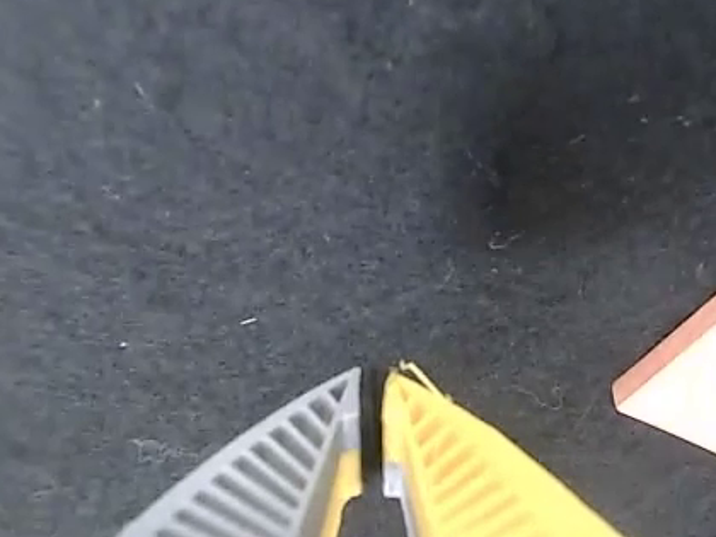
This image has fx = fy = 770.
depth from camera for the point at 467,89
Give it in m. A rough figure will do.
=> 0.12 m
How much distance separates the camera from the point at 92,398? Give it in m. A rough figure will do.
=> 0.17 m
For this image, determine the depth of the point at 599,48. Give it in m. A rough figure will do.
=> 0.12 m
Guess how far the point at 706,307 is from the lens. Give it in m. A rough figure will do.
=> 0.15 m
